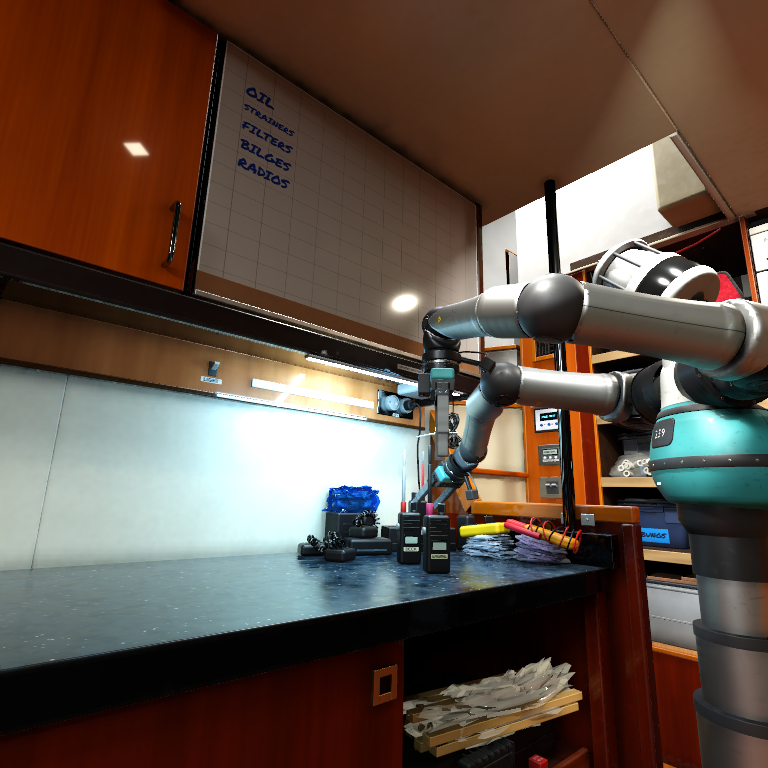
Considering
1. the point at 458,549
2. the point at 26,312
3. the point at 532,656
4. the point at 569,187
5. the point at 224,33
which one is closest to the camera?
the point at 26,312

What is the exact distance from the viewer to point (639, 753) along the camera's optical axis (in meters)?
1.00

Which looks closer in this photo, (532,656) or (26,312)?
(26,312)

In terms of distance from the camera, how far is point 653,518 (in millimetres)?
1684

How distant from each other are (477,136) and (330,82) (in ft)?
1.31

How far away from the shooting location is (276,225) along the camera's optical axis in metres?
0.98

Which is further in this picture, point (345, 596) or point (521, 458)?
point (521, 458)

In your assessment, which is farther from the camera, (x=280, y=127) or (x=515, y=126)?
(x=515, y=126)

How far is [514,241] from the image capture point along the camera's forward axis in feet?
10.56

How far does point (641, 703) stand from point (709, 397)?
2.416ft

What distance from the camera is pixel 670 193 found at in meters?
1.57

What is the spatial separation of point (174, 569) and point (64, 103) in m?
0.82

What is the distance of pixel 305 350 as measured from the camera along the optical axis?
0.98 meters

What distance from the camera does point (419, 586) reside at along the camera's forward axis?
796mm

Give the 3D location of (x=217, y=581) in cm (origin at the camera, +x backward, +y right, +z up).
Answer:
(-78.8, -27.9, -33.0)

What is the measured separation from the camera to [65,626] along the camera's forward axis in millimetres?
510

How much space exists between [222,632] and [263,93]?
1.03 meters

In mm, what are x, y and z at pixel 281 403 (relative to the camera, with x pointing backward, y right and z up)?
(-1233, -268, -51)

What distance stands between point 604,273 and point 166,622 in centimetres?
95.2

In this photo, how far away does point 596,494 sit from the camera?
1735 mm

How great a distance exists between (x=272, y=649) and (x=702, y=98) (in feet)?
4.65

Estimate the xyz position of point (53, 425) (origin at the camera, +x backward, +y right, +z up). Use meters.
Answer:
(-0.916, -0.643, -0.081)

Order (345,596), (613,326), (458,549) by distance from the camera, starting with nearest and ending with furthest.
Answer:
(613,326) < (345,596) < (458,549)
